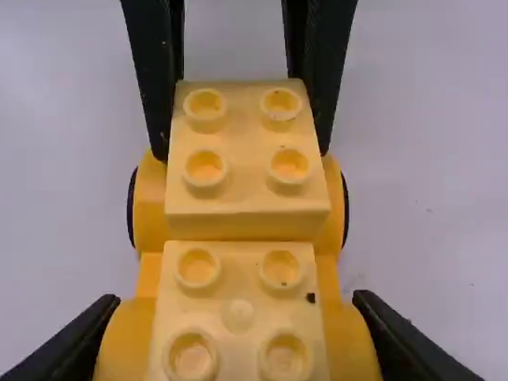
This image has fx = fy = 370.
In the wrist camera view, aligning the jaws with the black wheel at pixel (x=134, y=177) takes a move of 3 centimeters to the left and 3 centimeters up.
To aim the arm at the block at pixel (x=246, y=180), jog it 0 centimeters to the right and 4 centimeters up.
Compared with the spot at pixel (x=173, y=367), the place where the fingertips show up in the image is higher.
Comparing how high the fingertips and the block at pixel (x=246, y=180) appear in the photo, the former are lower.
